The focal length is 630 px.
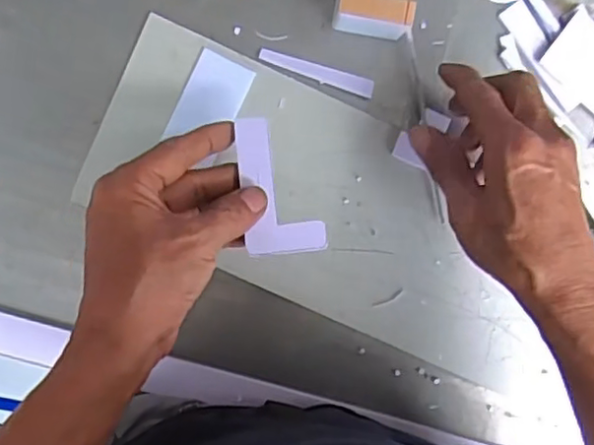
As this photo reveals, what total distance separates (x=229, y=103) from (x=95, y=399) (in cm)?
21.5

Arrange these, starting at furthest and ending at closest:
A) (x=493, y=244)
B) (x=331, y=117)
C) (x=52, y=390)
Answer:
(x=331, y=117), (x=493, y=244), (x=52, y=390)

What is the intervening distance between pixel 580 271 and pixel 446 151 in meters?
0.100

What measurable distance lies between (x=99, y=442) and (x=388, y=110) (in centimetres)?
27.3

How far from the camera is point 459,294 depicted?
1.459 ft

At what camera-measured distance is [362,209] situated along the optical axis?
436 millimetres

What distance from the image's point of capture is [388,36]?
1.405 feet

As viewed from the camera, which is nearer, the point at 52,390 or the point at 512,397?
the point at 52,390

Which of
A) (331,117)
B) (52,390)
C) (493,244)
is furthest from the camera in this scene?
(331,117)

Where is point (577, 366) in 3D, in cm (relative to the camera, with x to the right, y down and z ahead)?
(13.9, 7.1, 31.5)

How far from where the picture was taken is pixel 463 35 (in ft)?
1.429

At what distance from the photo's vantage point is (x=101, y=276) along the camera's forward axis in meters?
0.313

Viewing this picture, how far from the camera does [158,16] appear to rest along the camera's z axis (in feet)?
1.387

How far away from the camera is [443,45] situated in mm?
436

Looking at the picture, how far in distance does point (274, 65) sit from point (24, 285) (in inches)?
8.89

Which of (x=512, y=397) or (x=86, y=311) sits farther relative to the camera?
(x=512, y=397)

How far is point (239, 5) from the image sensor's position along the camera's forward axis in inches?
16.91

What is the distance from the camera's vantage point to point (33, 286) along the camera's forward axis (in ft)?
1.411

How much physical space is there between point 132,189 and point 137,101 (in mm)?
118

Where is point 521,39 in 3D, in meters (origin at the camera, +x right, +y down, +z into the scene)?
(0.153, -0.125, 0.435)

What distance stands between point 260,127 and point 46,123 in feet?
0.527

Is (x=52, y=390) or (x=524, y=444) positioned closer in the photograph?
(x=52, y=390)

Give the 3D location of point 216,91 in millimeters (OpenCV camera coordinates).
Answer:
(-54, -88, 426)
